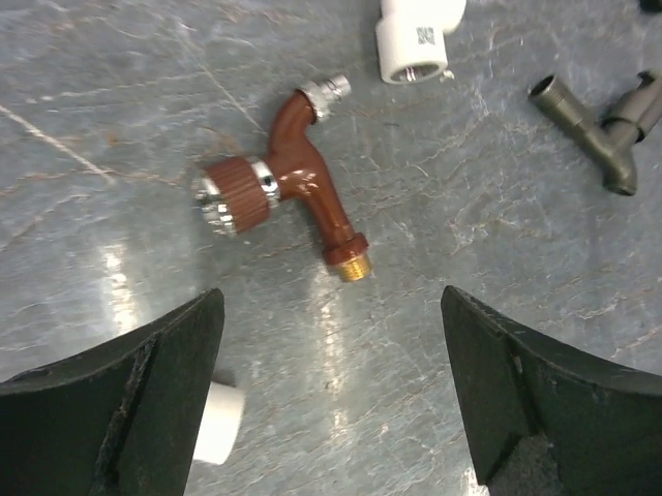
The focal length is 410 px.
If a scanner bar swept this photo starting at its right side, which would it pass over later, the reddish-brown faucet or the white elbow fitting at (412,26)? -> The reddish-brown faucet
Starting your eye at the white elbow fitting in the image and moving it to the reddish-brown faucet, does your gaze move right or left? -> Left
